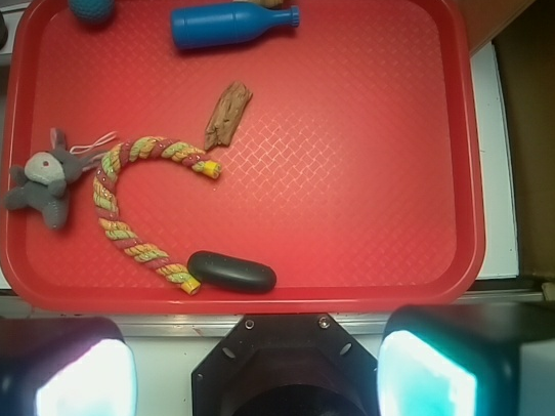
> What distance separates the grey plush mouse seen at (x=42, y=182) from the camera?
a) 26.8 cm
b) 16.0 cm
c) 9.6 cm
a)
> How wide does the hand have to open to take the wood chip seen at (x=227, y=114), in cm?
2.4 cm
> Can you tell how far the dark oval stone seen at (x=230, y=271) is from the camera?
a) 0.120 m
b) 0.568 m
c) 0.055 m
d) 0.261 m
d)
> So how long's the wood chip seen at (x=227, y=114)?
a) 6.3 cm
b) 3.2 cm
a)
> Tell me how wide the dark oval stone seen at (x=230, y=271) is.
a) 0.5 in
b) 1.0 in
b)
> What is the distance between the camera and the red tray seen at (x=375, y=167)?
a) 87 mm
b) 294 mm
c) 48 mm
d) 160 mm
b)
